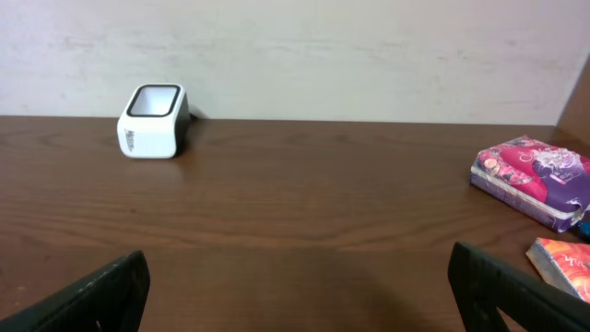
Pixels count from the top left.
How far left/right must the TCP travel to sit in line with the pink-purple pack at pixel column 533, row 173? Tell me briefly.
Best guess: 11.3 inches to the right.
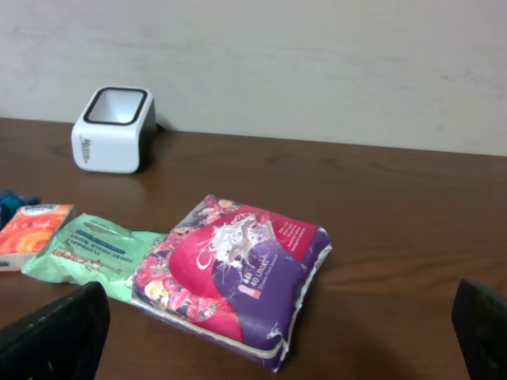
How far left/right must the TCP travel to sit in line with the mint-green pack at pixel column 94, row 251? Tell me briefly.
Best guess: 6.3 inches to the left.
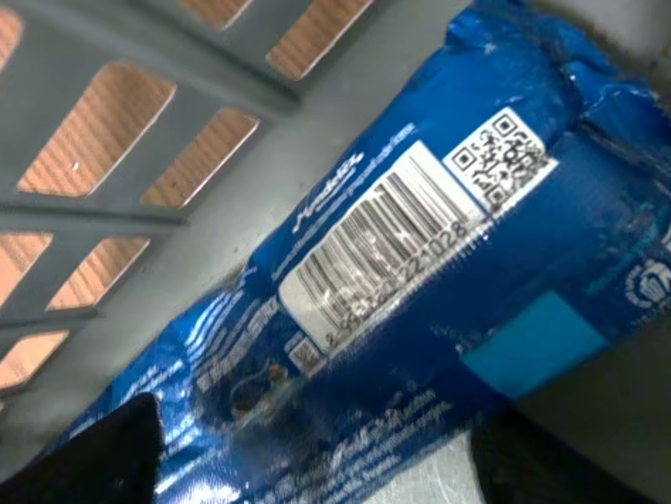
How far left/right must the TCP travel to sit in line with the QR code at pixel column 501, row 163? Tell me briefly.
Best guess: 1.1 inches to the right.
